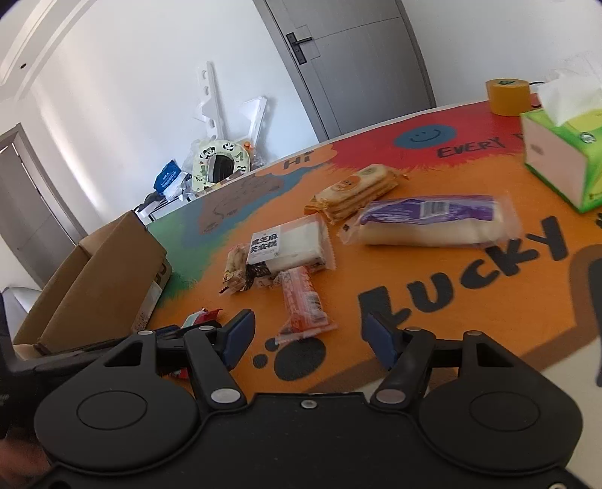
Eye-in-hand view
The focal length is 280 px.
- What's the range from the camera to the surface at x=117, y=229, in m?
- ~0.258 m
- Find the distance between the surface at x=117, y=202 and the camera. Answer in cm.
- ~213.0 cm
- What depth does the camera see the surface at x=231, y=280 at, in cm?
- ~24.4 cm
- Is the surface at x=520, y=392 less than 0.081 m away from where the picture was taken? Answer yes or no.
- yes
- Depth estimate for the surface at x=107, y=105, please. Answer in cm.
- ~157.2 cm
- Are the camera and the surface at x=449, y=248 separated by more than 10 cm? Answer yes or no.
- yes
